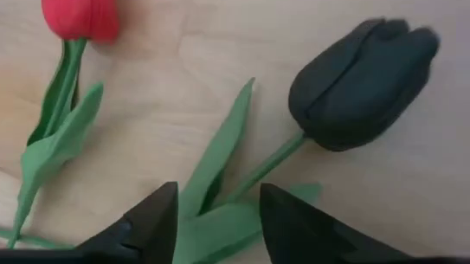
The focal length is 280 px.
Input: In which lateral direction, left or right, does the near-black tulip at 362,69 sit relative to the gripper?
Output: right
